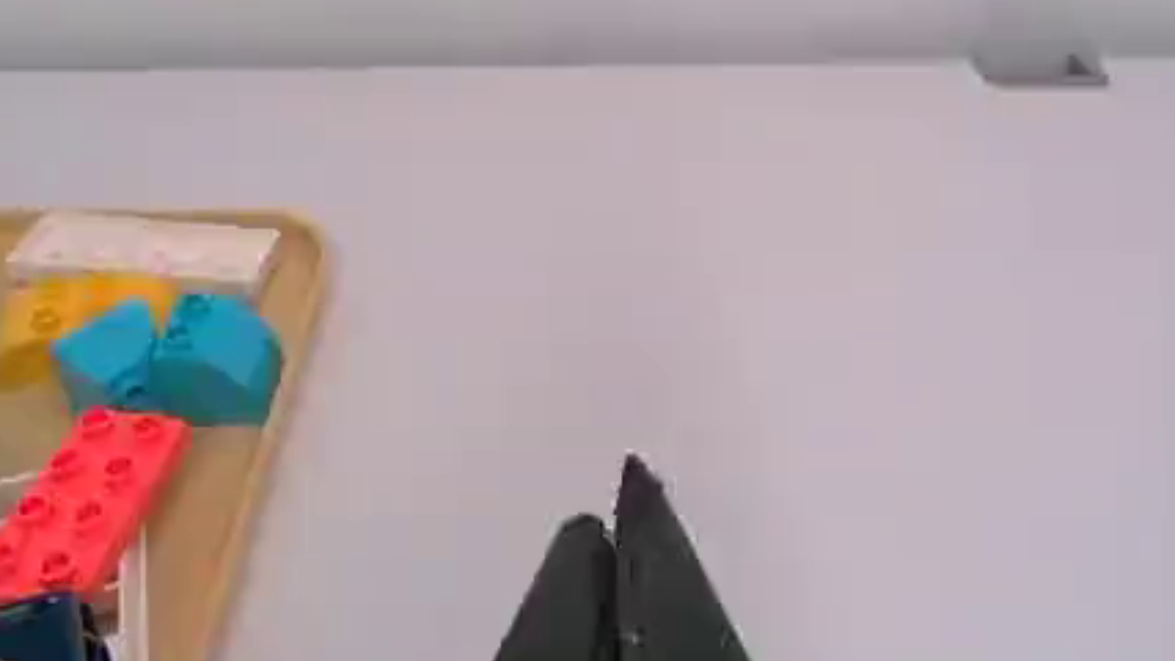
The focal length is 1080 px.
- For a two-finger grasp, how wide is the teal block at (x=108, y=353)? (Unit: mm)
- 30 mm
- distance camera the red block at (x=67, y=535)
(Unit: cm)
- 28.3 cm
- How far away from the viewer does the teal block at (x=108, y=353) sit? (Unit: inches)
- 13.1 in
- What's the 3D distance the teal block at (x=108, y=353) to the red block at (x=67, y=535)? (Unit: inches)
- 2.6 in
